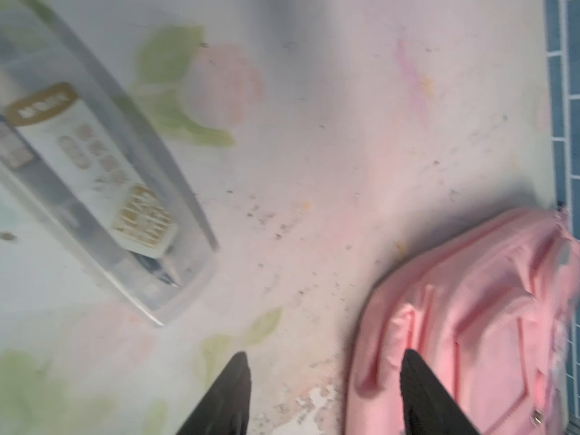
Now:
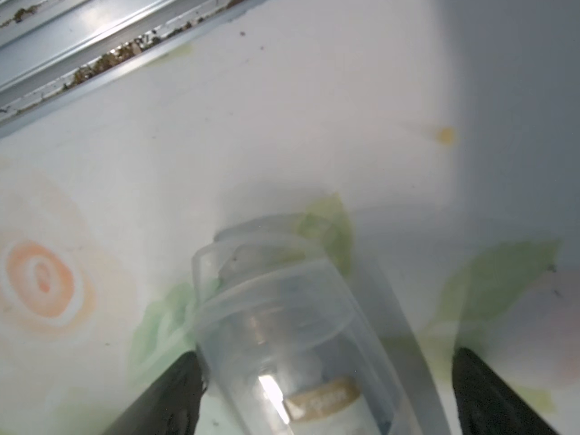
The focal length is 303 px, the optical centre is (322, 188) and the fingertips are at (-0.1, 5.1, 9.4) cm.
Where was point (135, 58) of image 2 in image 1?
out of view
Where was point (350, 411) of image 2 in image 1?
[72, 111]
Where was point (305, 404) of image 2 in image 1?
[30, 107]
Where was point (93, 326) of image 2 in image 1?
out of view
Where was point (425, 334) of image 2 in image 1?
[134, 94]
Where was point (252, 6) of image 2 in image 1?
out of view
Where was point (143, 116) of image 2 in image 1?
out of view
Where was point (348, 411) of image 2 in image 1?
[71, 111]
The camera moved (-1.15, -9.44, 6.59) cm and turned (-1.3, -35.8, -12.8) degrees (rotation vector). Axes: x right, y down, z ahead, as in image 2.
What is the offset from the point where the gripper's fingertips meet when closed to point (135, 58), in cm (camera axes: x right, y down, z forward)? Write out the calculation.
In image 1: out of view, so can't triangulate
Depth ~ 8.3 cm
Right of the camera ~ -5.2 cm
Down from the camera ~ -3.4 cm
From the fingertips = (right, down, depth) - fingertips = (-5.2, -3.4, 8.3) - (-0.1, 5.1, 9.4) = (-5.1, -8.5, -1.1) cm
Would closing now pinch that exact spot? no
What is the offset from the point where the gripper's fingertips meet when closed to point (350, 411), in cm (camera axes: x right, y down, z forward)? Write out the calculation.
In image 1: (72, 111)
Lens distortion: small
With the camera's turn undone = (72, 111) rotated by (1.3, 35.8, 12.8) degrees = (318, 97)
Disparity in y = 97 - 411 = -314 px
Pixels from centre = 97 - 188 = -91 px
Depth = (focal length * move down - pixels from centre * move ahead) / disparity = (303 * (-9.44) - (-91) * 6.59) / (-314) = (-2860.32 - (-599.69)) / (-314) = -2260.63 / (-314) = 7.2 cm
Right of the camera ~ 0.7 cm
Down from the camera ~ 4.9 cm
From the fingertips = (right, down, depth) - fingertips = (0.7, 4.9, 7.2) - (-0.1, 5.1, 9.4) = (0.8, -0.2, -2.2) cm
Would closing now pinch that exact spot? maybe
